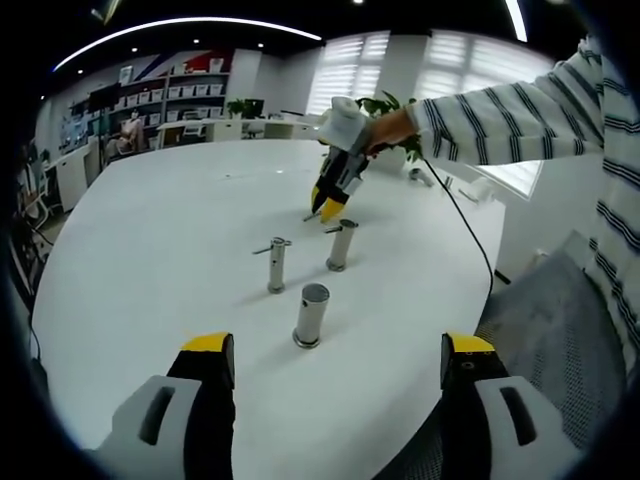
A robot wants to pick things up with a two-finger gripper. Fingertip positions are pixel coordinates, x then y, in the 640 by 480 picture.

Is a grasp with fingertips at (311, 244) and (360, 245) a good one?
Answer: Yes

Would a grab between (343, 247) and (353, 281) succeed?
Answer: No

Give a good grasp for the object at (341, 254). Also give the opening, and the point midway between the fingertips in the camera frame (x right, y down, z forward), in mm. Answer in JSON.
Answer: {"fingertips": [[320, 241], [355, 248]], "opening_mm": 43, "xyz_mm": [5, 1, 254]}

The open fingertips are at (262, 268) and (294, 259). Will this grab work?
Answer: Yes

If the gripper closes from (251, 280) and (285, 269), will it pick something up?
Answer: No

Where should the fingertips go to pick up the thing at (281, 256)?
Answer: [[262, 253], [296, 277]]

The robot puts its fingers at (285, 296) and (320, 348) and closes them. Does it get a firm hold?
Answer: Yes

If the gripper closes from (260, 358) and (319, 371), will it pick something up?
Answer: No

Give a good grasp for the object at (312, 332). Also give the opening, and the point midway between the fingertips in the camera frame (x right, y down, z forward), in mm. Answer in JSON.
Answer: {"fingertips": [[285, 312], [335, 323]], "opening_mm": 41, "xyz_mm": [-19, 60, 162]}

